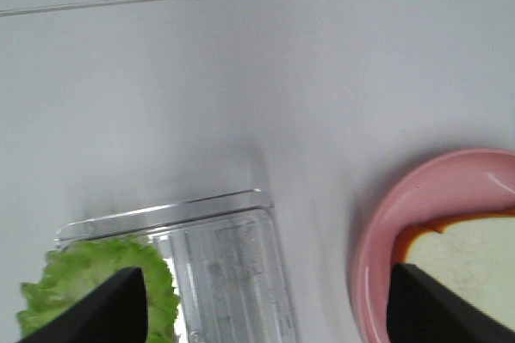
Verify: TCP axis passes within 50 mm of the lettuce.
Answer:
Nope
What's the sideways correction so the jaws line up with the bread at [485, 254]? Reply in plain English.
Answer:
163 mm right, approximately.
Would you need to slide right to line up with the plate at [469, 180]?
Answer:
Yep
